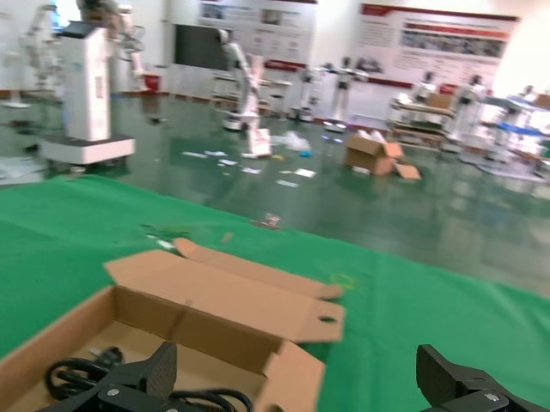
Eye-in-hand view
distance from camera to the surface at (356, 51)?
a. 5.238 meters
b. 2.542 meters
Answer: a.
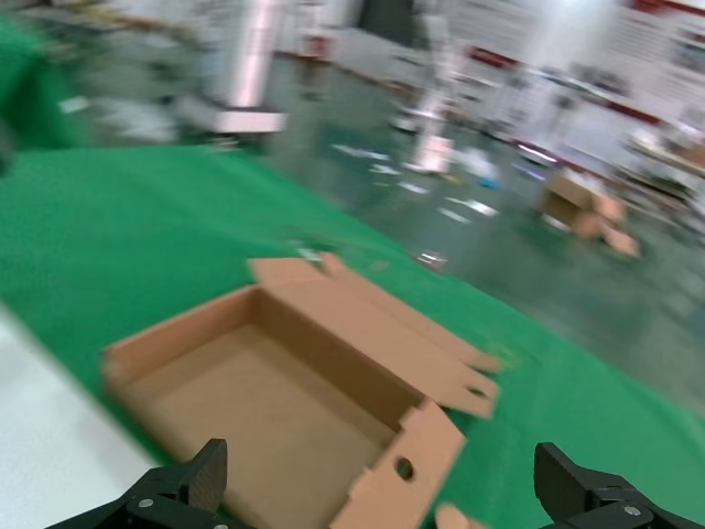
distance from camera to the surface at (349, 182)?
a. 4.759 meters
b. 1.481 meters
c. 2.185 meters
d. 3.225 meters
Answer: d.
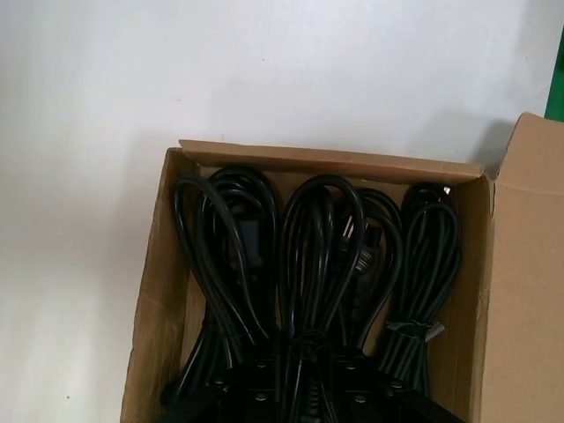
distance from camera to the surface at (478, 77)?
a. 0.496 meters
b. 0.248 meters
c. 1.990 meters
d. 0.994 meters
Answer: b.
